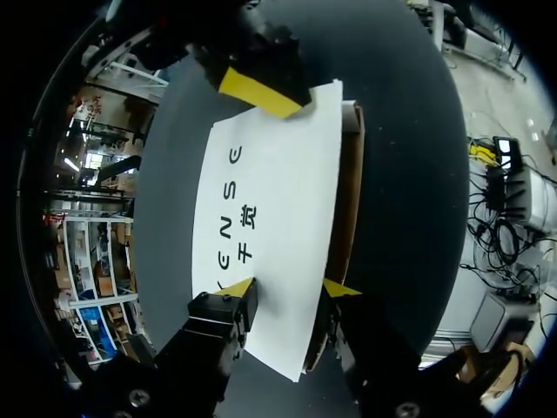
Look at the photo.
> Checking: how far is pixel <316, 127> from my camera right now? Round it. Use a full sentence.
The distance from the camera to pixel <316, 127> is 10 cm.
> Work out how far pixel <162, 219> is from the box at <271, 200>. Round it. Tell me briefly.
Straight-line distance, pixel <162, 219> to the box at <271, 200>: 31 cm.
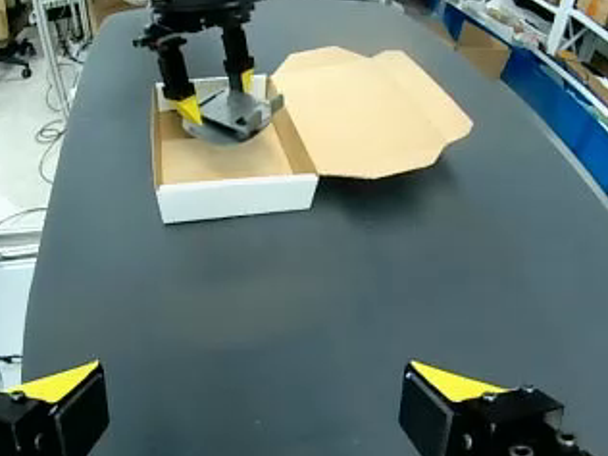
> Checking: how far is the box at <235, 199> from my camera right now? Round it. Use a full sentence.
The distance from the camera to the box at <235, 199> is 35 cm.
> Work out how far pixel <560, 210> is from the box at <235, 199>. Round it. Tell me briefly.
Straight-line distance, pixel <560, 210> to the box at <235, 199>: 40 cm.
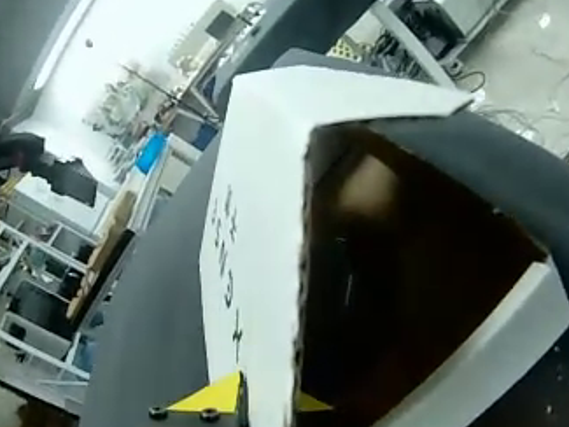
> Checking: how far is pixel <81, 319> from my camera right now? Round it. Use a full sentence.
The distance from the camera to pixel <81, 319> is 155 cm.
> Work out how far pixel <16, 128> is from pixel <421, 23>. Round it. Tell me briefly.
Straight-line distance, pixel <16, 128> to pixel <421, 23>: 474 cm.
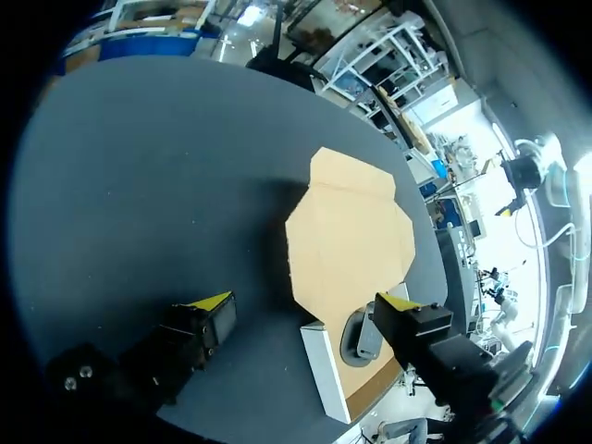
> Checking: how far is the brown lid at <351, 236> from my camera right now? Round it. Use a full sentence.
The distance from the camera to the brown lid at <351, 236> is 22 cm.
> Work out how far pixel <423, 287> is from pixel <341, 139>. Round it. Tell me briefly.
Straight-line distance, pixel <423, 287> to pixel <341, 139>: 43 cm.
